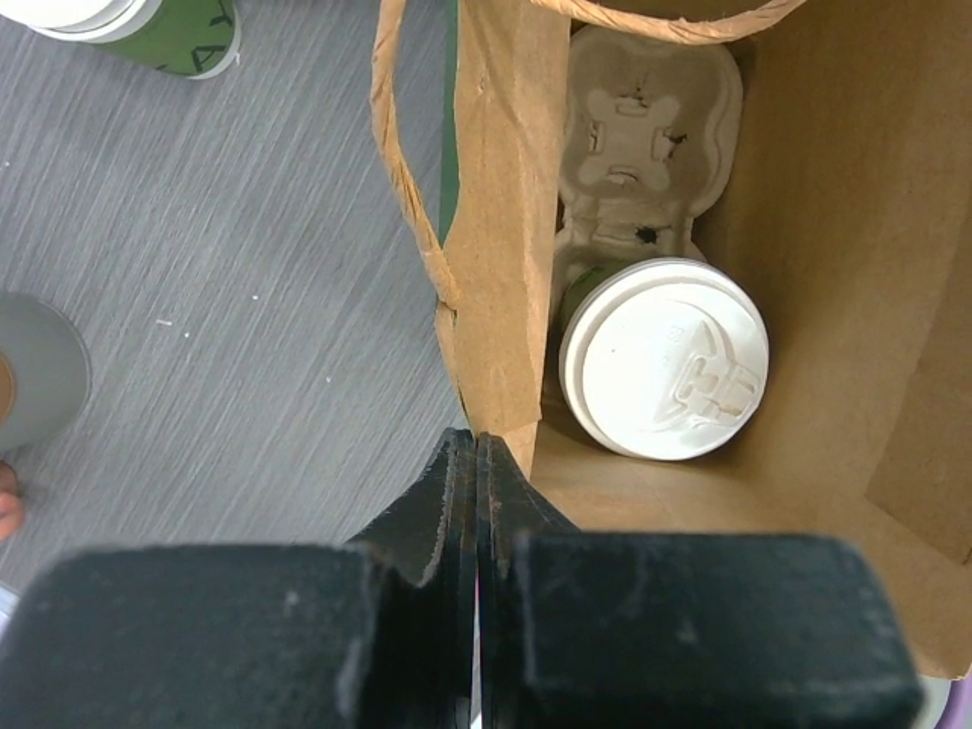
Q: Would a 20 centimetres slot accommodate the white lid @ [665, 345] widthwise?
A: Yes
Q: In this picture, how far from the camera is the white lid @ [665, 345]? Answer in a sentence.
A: The white lid @ [665, 345] sits about 24.9 centimetres away.
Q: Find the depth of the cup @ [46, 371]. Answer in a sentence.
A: The depth is 37.4 centimetres.
